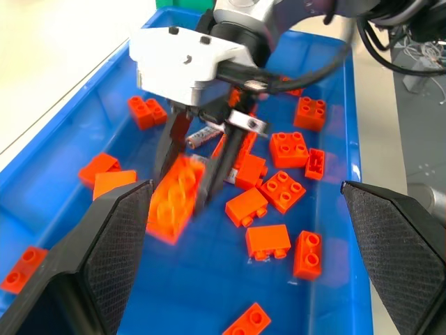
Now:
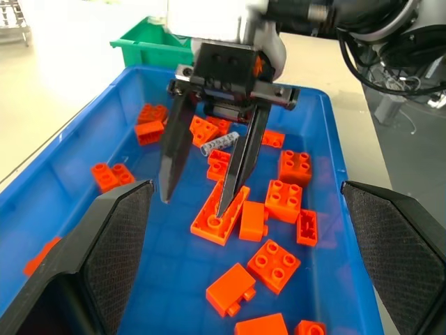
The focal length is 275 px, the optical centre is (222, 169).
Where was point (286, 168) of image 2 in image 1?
[302, 112]
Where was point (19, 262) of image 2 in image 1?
[73, 169]
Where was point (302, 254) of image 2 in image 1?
[308, 186]
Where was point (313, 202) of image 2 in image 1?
[324, 142]
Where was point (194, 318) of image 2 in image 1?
[213, 225]
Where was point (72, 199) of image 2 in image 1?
[112, 125]
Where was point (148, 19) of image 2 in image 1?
out of view
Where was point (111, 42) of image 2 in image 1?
out of view
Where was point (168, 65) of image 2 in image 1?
[198, 9]
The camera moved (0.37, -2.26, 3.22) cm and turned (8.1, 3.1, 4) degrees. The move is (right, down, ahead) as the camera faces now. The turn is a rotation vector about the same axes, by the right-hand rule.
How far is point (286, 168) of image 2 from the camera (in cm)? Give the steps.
Same point in image 1: (302, 112)
Lens distortion: small
Corrected for the turn = (302, 112) rotated by (-8.1, -3.1, -4) degrees = (282, 147)
Parallax in y = 147 - 168 = -21 px
Pixels from centre = 147 - 169 = -22 px
Depth = (focal length × move down - pixels from centre × move ahead) / parallax = (275 × (-2.26) - (-22) × 3.22) / (-21) = (-621.5 - (-70.84)) / (-21) = -550.66 / (-21) = 26.2 cm
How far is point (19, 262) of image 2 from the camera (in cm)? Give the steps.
Same point in image 1: (73, 169)
Lens distortion: small
Corrected for the turn = (73, 169) rotated by (-8.1, -3.1, -4) degrees = (53, 220)
Parallax in y = 220 - 262 = -42 px
Pixels from centre = 220 - 169 = 51 px
Depth = (focal length × move down - pixels from centre × move ahead) / parallax = (275 × (-2.26) - 51 × 3.22) / (-42) = (-621.5 - 164.22) / (-42) = -785.72 / (-42) = 18.7 cm
